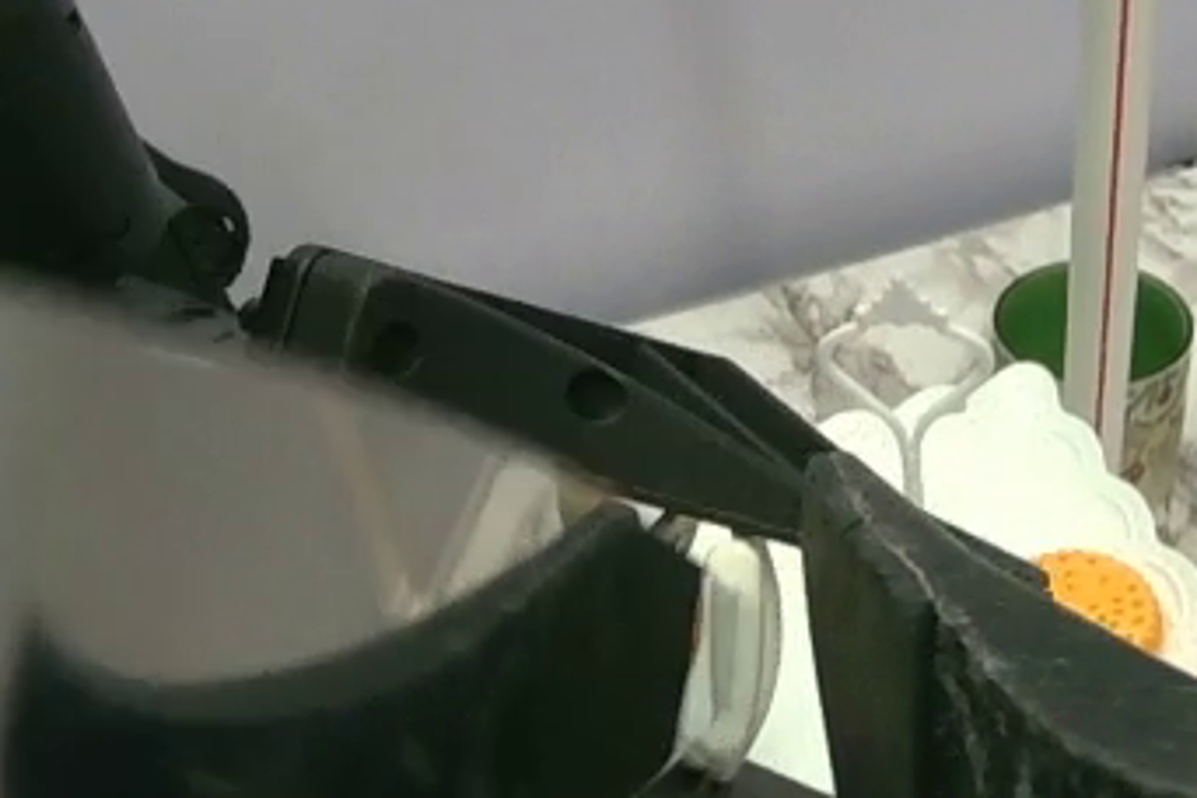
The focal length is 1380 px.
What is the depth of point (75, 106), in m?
0.237
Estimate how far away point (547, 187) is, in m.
0.931
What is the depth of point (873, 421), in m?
0.482
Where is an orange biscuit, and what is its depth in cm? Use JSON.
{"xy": [1121, 586], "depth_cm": 40.4}
